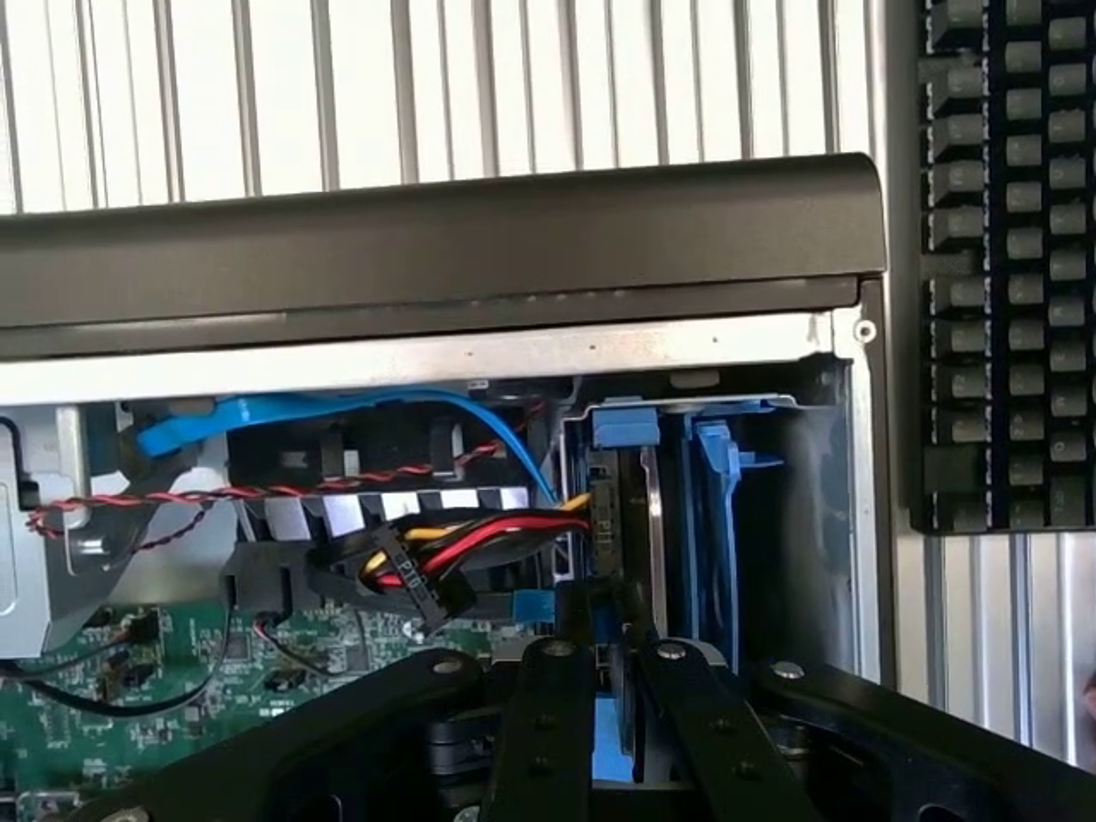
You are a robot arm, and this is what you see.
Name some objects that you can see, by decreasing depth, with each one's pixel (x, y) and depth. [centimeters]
- green motherboard: [53, 757], 33.1 cm
- black keyboard: [1009, 101], 27.7 cm
- blue plastic drive bracket: [723, 458], 18.4 cm

